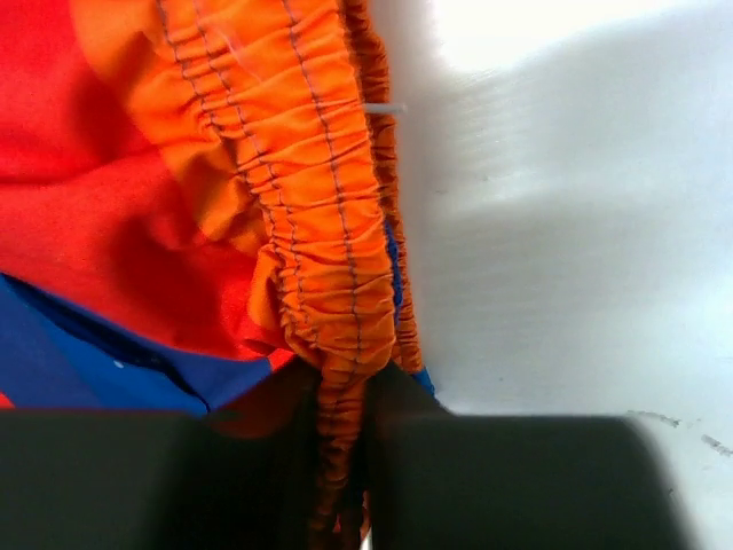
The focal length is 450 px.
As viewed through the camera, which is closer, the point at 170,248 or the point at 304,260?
the point at 304,260

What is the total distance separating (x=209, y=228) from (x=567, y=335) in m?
0.109

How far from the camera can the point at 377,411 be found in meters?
0.078

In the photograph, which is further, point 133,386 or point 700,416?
point 133,386

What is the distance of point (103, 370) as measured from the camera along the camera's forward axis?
0.540 ft

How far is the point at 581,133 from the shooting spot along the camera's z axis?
10.5cm

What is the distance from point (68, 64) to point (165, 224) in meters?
0.043

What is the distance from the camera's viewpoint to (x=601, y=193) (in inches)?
4.37

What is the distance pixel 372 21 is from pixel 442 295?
0.254 feet

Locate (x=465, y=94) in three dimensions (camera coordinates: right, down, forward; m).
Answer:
(0.024, -0.045, 0.107)

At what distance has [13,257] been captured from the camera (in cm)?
13.2

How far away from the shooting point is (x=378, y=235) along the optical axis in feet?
0.319

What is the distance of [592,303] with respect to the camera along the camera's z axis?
0.128 meters

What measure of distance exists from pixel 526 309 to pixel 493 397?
0.128 ft

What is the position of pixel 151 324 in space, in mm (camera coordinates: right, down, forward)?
(-66, 13, 137)

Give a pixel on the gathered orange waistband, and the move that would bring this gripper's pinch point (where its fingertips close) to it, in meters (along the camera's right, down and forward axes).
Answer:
(332, 287), offset (-0.001, -0.015, -0.049)

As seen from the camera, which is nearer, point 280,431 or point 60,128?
point 280,431

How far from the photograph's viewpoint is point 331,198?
9.8 centimetres
